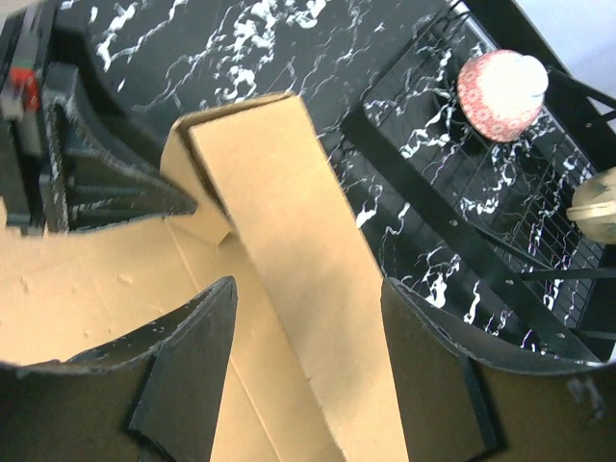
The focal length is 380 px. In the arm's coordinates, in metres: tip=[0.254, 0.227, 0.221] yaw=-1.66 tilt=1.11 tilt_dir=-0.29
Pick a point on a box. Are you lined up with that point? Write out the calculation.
Box: at (251, 216)
Where the gripper would land if lowered vertically: (284, 289)
Error right in the image ~ -0.017 m
Error up in the image ~ 0.033 m
Image right, in the arm's axes = (cos(yaw), sin(yaw)) = (cos(-1.66), sin(-1.66)) = (-0.089, -0.996)
Image up, in the arm's axes = (-sin(yaw), cos(yaw)) = (0.996, -0.089)
Move = error right * image right + error up * image up = -0.017 * (-0.089, -0.996) + 0.033 * (0.996, -0.089) = (0.034, 0.014) m
Target = tip + move = (0.254, 0.227) + (0.034, 0.014) = (0.288, 0.241) m
Distance to move = sqrt(0.034**2 + 0.014**2) = 0.037 m
Lined up (within 0.02 m)? 0.037 >= 0.02, so no
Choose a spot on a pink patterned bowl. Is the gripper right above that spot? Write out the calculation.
Pink patterned bowl: at (501, 84)
Where the gripper would land if lowered vertically: (284, 289)
Error right in the image ~ 0.296 m
Error up in the image ~ 0.246 m
Image right, in the arm's axes = (cos(yaw), sin(yaw)) = (cos(-1.66), sin(-1.66)) = (-0.089, -0.996)
Image up, in the arm's axes = (-sin(yaw), cos(yaw)) = (0.996, -0.089)
Move = error right * image right + error up * image up = 0.296 * (-0.089, -0.996) + 0.246 * (0.996, -0.089) = (0.219, -0.317) m
Target = tip + move = (0.254, 0.227) + (0.219, -0.317) = (0.473, -0.090) m
Distance to move = sqrt(0.219**2 + (-0.317)**2) = 0.385 m
Lined up (within 0.02 m)? 0.385 >= 0.02, so no
